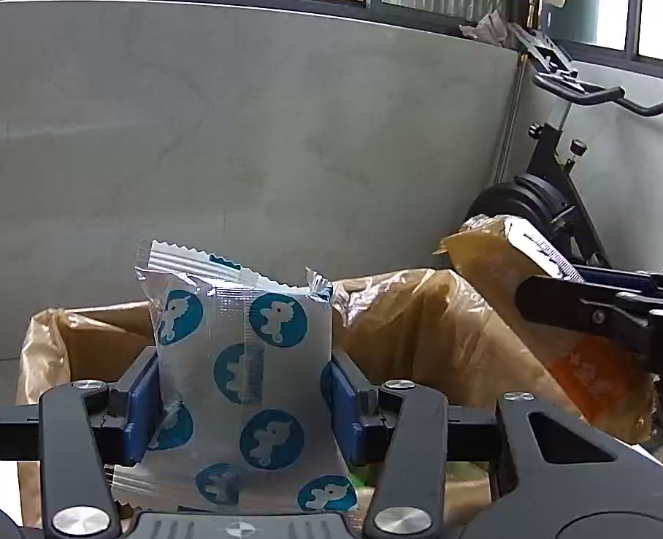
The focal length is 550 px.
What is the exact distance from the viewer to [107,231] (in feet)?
4.53

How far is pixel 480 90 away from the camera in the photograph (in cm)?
187.4

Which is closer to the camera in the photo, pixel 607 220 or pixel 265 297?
pixel 265 297

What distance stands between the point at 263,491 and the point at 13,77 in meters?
1.31

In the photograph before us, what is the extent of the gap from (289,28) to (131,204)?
661 millimetres

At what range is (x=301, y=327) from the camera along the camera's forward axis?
0.451ft

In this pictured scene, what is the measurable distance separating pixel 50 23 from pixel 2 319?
31.93 inches

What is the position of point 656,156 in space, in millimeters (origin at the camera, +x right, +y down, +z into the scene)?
(1066, -334, 1511)

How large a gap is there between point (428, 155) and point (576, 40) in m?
0.80

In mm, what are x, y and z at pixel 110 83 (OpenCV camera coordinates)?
(-545, -466, 1231)

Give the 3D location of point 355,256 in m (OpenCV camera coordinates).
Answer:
(0.084, -0.043, 1.872)

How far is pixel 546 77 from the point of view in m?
1.42

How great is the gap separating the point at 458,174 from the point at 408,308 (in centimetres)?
166.1

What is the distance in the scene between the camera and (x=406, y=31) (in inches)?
64.27

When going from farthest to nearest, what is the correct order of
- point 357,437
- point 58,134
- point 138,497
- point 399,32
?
point 399,32
point 58,134
point 138,497
point 357,437

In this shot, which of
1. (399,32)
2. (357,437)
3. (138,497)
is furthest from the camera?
(399,32)

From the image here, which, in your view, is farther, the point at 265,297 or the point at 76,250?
the point at 76,250

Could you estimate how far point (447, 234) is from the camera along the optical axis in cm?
206.2

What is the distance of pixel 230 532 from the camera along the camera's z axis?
2.39 inches

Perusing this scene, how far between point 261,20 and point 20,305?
1036mm

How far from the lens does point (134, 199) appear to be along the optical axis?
138.6 centimetres

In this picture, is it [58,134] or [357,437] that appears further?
[58,134]

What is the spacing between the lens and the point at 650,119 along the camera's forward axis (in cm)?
151.3
